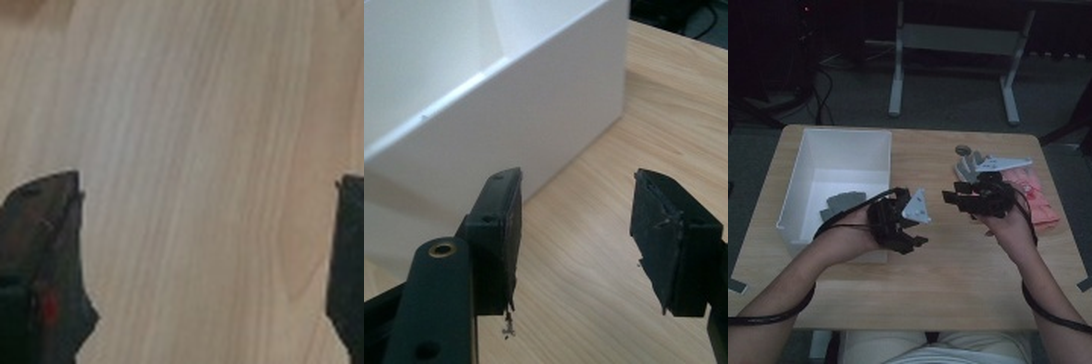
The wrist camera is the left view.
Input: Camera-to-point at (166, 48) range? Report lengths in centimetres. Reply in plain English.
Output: 31.6 centimetres or so.
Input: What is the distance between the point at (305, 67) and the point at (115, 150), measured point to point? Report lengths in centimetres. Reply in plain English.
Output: It's about 8.9 centimetres.
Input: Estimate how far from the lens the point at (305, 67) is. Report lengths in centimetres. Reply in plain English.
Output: Roughly 30.0 centimetres.
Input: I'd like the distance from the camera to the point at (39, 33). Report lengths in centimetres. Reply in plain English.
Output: The depth is 33.2 centimetres.
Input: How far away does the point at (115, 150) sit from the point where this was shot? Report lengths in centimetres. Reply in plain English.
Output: Looks like 30.1 centimetres.
